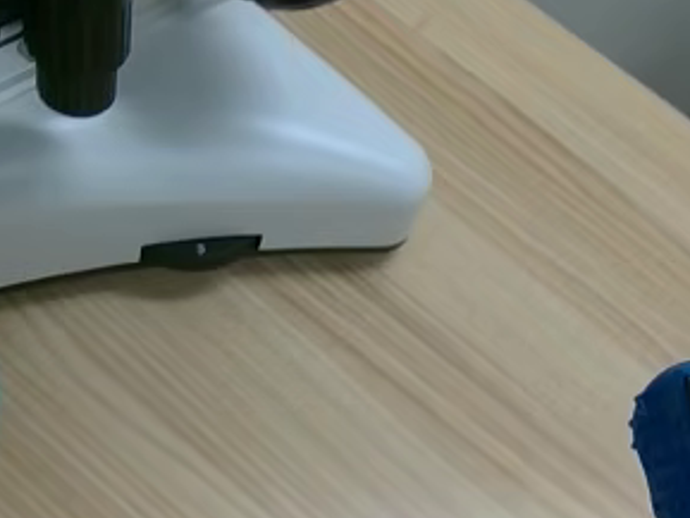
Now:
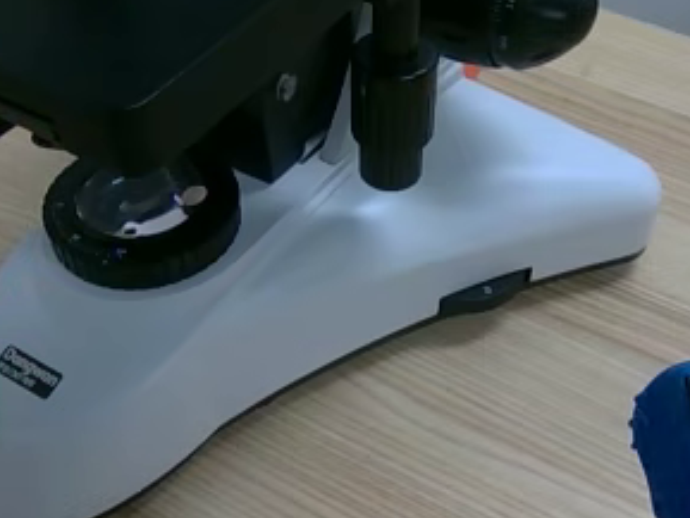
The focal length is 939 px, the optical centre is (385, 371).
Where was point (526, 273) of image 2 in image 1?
[254, 240]
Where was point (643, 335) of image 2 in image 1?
[371, 339]
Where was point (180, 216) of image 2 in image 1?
out of view
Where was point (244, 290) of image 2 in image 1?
out of view
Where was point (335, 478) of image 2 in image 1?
out of view
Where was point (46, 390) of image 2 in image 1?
out of view
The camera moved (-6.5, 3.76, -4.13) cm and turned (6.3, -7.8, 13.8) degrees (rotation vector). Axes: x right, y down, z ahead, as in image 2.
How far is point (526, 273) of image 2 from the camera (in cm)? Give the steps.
Match in image 1: (254, 240)
Lens distortion: small
Without the rotation = (254, 240) rotated by (-6.3, 7.8, -13.8) degrees = (367, 363)
Disparity in x = 367 − 526 = -159 px
Pixels from centre = 367 − 385 = -18 px
Depth = (focal length × move right − pixels from centre × move ahead) / disparity = (939 × (-6.5) − (-18) × (-4.13)) / (-159) = (-6103.5 − 74.34) / (-159) = -6177.84 / (-159) = 38.9 cm
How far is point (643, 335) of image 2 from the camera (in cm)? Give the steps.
Match in image 1: (371, 339)
Lens distortion: small
Without the rotation = (371, 339) rotated by (-6.3, 7.8, -13.8) degrees = (504, 431)
Disparity in x = 504 − 643 = -139 px
Pixels from centre = 504 − 385 = 119 px
Depth = (focal length × move right − pixels from centre × move ahead) / disparity = (939 × (-6.5) − 119 × (-4.13)) / (-139) = (-6103.5 − (-491.47)) / (-139) = -5612.03 / (-139) = 40.4 cm
